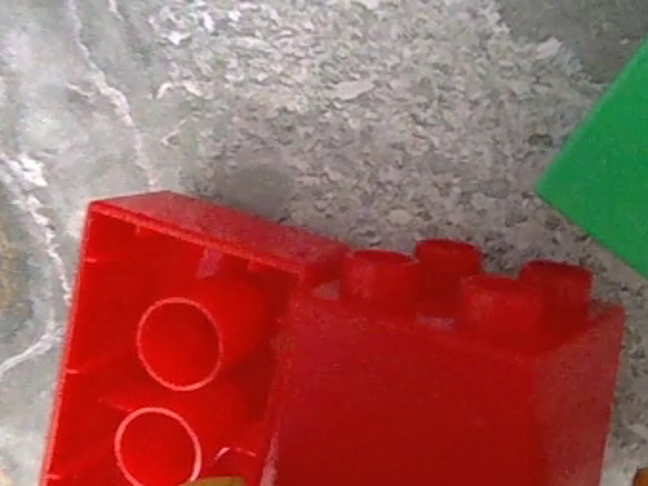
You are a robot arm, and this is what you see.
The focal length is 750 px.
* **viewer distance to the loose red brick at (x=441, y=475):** 8.3 cm
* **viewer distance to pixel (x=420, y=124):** 11.0 cm
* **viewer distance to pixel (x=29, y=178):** 13.3 cm
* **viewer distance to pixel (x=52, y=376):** 13.7 cm
